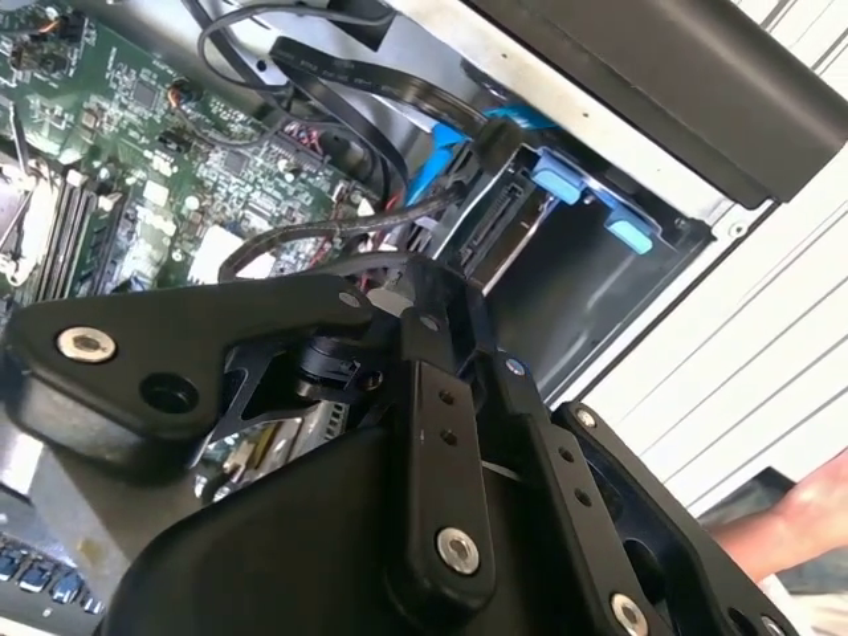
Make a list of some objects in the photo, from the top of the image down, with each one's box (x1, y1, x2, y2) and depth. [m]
1. black cable: [182, 0, 409, 208], 0.203 m
2. green motherboard: [0, 3, 371, 303], 0.325 m
3. black cable: [272, 37, 486, 138], 0.135 m
4. black cable: [171, 98, 289, 150], 0.300 m
5. black cable: [9, 102, 32, 175], 0.308 m
6. blue drive bracket: [531, 148, 586, 205], 0.163 m
7. blue drive bracket: [604, 204, 653, 256], 0.169 m

